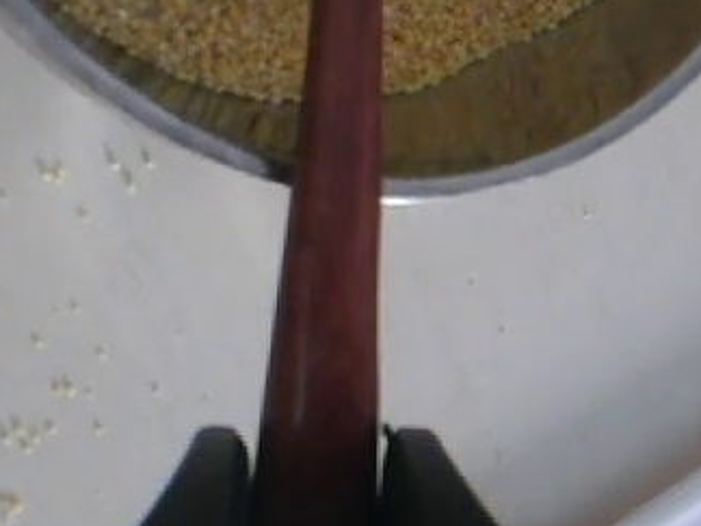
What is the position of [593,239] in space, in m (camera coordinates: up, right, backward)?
(0.005, 0.054, -0.240)

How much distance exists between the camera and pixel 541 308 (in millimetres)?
237

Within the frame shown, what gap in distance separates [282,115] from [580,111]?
0.042m

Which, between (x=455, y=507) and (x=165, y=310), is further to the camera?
(x=165, y=310)

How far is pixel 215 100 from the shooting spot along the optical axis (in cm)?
14.2

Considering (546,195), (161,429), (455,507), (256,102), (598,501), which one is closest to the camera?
(455,507)

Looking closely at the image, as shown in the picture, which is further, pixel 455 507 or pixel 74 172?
pixel 74 172

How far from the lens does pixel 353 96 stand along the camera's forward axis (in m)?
0.111

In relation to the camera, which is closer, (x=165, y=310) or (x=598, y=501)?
(x=165, y=310)

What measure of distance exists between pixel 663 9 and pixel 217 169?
81 mm

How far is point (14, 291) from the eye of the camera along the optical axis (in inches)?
7.06

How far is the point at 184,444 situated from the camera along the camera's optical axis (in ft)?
0.660

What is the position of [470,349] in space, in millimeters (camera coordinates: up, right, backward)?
(-18, 26, -229)

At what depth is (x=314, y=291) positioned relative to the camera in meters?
0.107

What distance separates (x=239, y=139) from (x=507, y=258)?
0.117 metres

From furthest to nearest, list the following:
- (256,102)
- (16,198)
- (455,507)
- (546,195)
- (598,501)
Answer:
(598,501), (546,195), (16,198), (256,102), (455,507)

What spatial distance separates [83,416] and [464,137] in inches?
3.48

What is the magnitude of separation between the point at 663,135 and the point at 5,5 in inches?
6.84

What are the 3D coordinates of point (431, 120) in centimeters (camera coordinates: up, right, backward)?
(2.1, 1.2, -15.3)

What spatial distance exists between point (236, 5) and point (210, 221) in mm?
56

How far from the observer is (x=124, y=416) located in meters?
0.194

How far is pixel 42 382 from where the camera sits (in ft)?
0.607

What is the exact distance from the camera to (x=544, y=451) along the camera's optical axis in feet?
0.806
